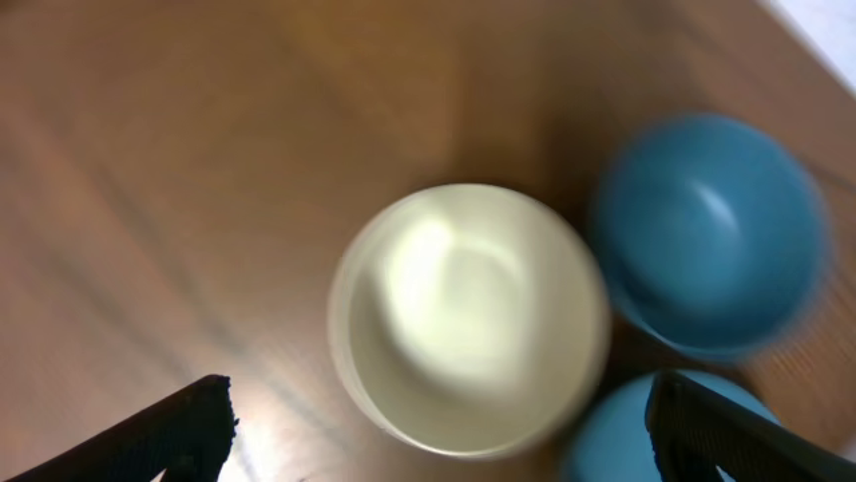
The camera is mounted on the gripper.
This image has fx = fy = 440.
If the light blue cup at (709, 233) slid a bit leftward in the camera's view, would the room between it and the gripper become smaller or larger? Smaller
To approach the light blue cup from its side facing toward the gripper, should you come in from the right or left, in the camera's view? Left
